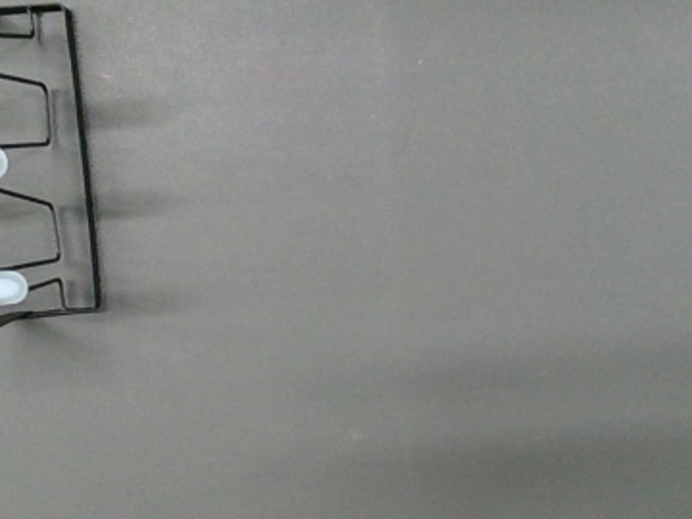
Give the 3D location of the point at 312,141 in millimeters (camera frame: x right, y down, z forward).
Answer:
(-26, -87, 572)

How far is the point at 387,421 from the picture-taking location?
1.951 ft

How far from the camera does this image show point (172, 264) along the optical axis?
57.9 cm

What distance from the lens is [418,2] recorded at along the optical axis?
56.5 cm

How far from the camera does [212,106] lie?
56.8 cm

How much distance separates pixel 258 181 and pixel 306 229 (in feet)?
0.17

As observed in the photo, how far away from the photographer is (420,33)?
0.57m

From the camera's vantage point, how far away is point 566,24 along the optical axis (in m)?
0.57

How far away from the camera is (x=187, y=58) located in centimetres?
56.4

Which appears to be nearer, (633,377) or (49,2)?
(49,2)

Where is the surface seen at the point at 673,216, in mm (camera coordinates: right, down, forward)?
(248, -31, 585)

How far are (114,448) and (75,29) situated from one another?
0.33 metres

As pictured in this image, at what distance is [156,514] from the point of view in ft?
1.96

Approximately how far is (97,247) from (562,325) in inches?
14.52

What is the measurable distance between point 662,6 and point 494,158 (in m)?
0.16

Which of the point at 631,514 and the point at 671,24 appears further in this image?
the point at 631,514

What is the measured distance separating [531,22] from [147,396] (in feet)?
1.34

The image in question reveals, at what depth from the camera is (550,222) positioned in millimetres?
583

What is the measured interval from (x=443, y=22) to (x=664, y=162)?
0.641ft

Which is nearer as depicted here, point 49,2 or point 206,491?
point 49,2

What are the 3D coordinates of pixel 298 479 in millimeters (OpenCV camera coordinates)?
(-39, 182, 598)
